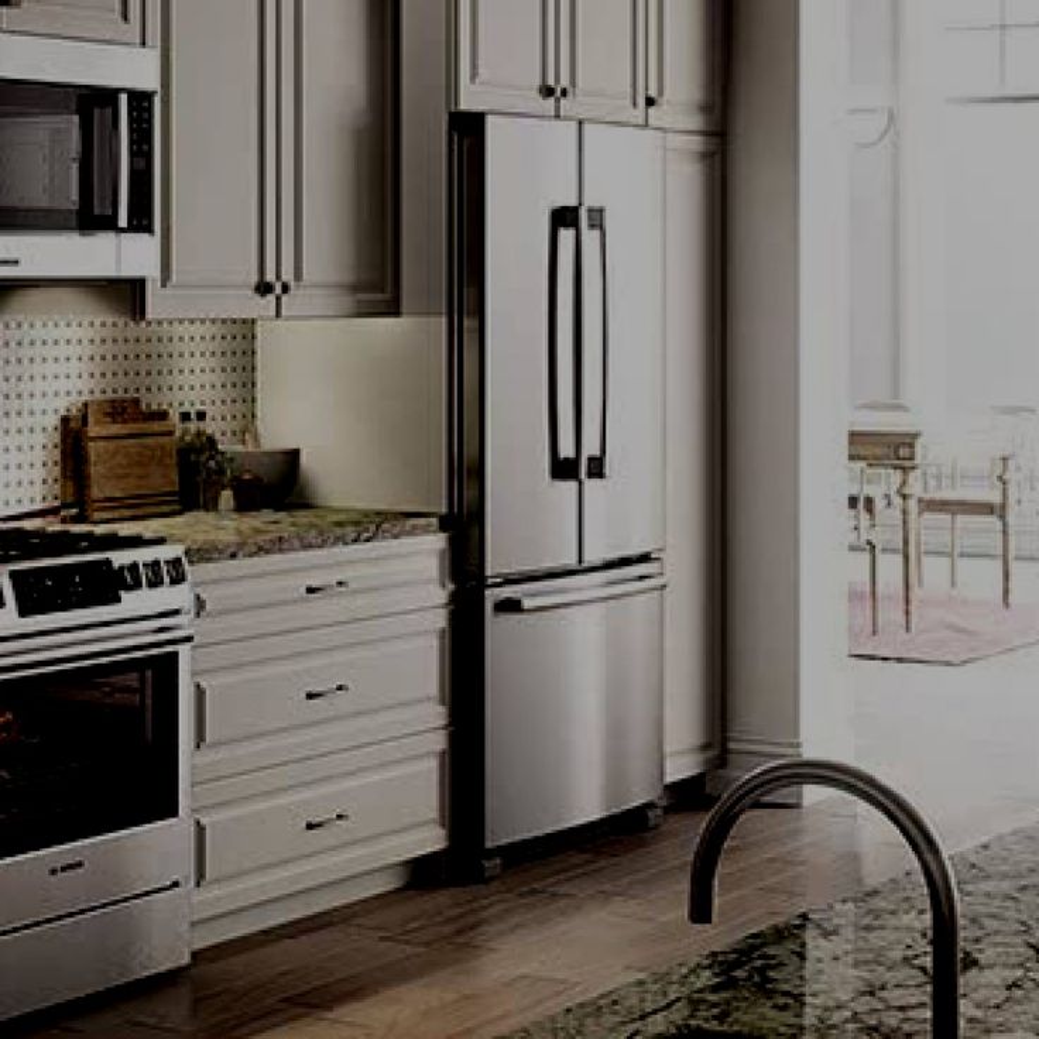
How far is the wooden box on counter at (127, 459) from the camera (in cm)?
741.0
